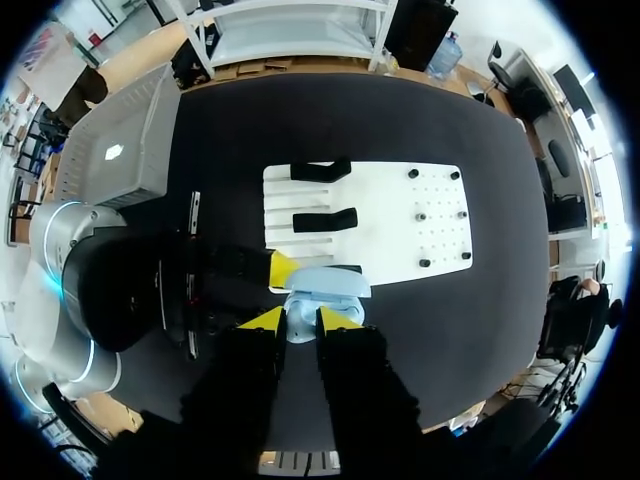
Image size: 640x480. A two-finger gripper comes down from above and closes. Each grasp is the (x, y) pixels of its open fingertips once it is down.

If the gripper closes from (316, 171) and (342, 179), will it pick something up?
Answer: No

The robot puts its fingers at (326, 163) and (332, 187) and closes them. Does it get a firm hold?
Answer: Yes

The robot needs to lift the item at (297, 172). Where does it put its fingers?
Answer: [[317, 159], [320, 191]]

